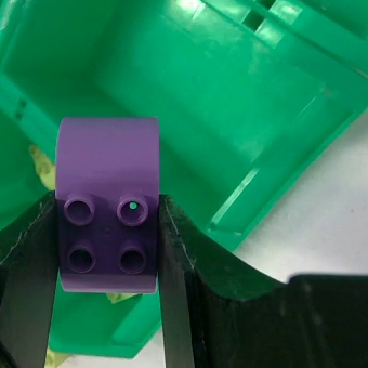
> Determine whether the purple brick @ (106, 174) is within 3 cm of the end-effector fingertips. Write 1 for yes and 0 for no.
1
